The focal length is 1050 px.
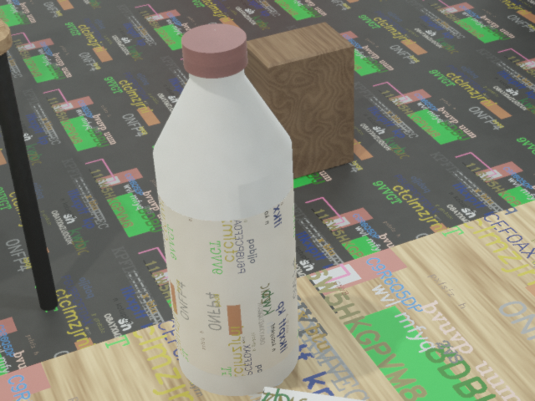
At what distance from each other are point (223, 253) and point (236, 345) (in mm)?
61

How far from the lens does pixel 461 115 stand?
6.650ft

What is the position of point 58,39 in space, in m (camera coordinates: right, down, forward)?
(-0.472, -0.364, 2.374)

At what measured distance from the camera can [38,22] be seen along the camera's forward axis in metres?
2.455

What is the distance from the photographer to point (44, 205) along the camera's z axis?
1839 millimetres

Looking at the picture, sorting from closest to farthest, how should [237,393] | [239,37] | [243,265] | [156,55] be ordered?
[239,37] < [243,265] < [237,393] < [156,55]

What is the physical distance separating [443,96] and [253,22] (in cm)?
53.2

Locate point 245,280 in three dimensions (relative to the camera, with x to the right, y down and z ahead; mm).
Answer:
(-11, 40, 523)

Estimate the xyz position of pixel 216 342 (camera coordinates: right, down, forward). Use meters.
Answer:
(-0.026, 0.074, 0.547)

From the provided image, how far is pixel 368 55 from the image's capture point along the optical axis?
224.7cm

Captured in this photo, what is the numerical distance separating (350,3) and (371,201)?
0.807 metres

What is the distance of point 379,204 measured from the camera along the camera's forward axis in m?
1.798

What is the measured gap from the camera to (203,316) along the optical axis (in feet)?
1.769

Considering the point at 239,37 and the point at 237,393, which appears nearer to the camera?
the point at 239,37

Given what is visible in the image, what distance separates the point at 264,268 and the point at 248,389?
0.264 ft

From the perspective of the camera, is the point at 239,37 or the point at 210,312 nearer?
the point at 239,37

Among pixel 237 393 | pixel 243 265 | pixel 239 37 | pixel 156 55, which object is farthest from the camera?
pixel 156 55

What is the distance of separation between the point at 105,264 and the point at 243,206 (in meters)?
1.226

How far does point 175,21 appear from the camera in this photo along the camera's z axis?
7.963ft

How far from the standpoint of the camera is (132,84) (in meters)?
2.185

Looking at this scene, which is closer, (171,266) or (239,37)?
(239,37)

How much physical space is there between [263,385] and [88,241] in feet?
3.991

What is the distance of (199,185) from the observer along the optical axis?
1.610 ft
